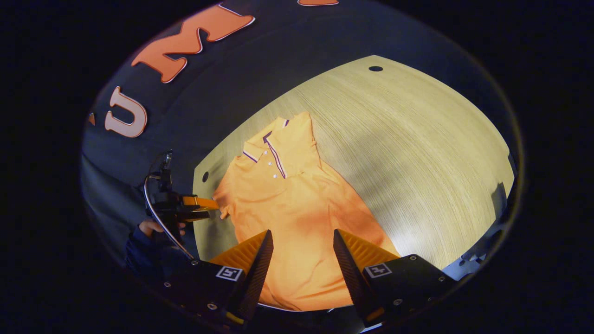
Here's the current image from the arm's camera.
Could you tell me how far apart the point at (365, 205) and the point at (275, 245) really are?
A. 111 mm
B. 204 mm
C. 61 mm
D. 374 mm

B. 204 mm

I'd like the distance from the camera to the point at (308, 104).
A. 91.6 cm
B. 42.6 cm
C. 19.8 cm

B. 42.6 cm

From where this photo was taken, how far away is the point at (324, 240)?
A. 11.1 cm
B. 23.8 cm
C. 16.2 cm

B. 23.8 cm

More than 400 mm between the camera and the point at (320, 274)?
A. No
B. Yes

A. No

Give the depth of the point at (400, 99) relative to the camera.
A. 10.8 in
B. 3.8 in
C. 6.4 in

A. 10.8 in

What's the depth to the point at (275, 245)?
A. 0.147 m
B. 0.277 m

B. 0.277 m

